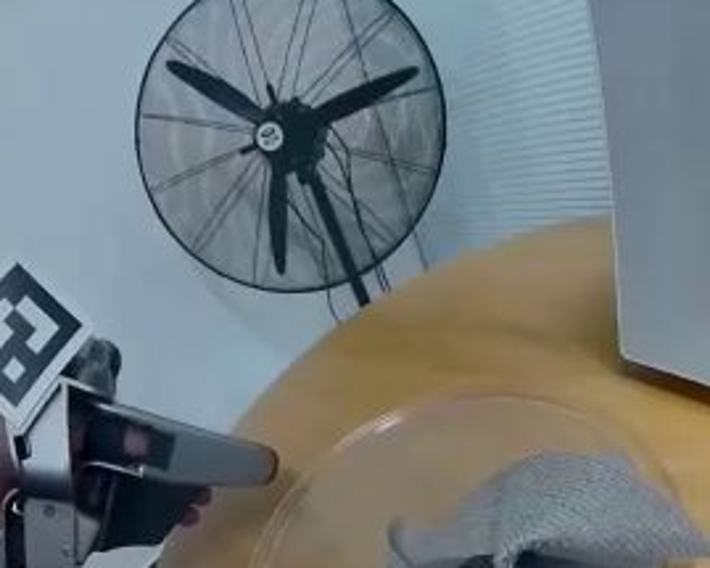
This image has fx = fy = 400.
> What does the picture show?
A gripper with a black-and-white marker is beside a round wooden table holding grey fabric on a clear round item, with a large black fan behind.
> Determine whether the plate at (349, 476) is located at a distance greater than 0.15 m from the camera. Return a boolean.
true
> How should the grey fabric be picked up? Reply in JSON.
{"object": "grey fabric", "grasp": "pinch a raised fold", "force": "gentle", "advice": "lift slowly straight up so it doesn't drag or snag"}
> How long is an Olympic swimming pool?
50 metres
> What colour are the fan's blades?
Black or very dark
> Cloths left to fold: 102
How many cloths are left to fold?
There are 102 cloths left to fold.
